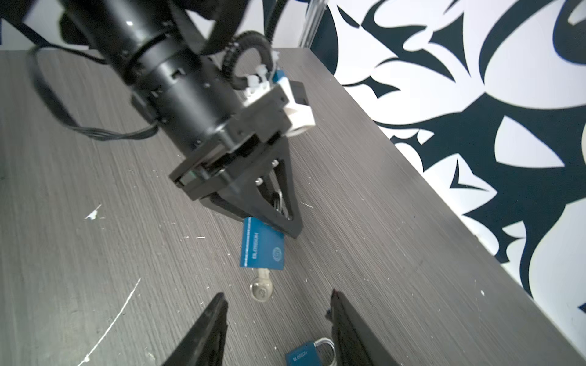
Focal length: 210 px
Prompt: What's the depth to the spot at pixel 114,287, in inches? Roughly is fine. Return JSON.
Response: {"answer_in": 9}

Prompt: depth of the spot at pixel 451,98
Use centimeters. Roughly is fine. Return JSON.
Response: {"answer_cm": 45}

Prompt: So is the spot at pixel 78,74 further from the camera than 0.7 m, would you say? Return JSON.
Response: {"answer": false}

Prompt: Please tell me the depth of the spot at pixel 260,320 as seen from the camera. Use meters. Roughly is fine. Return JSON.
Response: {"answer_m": 0.25}

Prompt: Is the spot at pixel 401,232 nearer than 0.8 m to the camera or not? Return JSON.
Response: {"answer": true}

